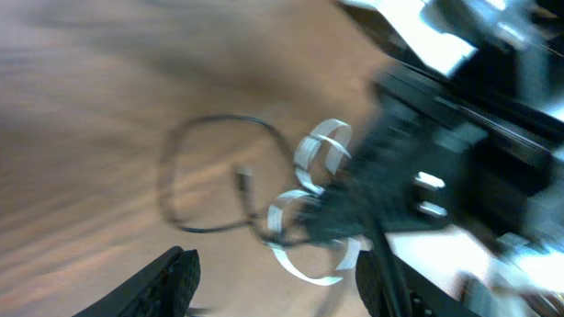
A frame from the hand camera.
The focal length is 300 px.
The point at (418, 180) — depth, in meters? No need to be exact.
approximately 0.13 m
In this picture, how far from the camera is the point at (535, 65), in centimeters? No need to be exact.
approximately 13 cm
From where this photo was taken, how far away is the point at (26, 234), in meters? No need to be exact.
approximately 0.23 m
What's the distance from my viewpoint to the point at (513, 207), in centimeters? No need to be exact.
approximately 12 cm
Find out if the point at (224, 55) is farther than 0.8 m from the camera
no
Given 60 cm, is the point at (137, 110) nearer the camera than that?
yes
